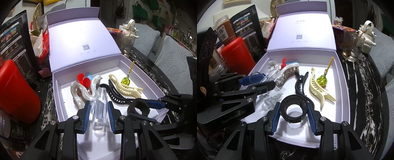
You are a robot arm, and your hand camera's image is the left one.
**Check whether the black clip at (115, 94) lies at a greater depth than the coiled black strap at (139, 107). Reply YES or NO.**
YES.

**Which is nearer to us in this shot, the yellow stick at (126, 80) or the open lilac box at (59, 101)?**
The open lilac box is nearer.

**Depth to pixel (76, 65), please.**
I'd say 18.7 centimetres.

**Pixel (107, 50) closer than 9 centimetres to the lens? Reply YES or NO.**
NO.

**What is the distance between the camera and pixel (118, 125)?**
It's roughly 7.0 centimetres from the lens.

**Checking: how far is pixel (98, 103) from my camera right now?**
11.4 centimetres, roughly.

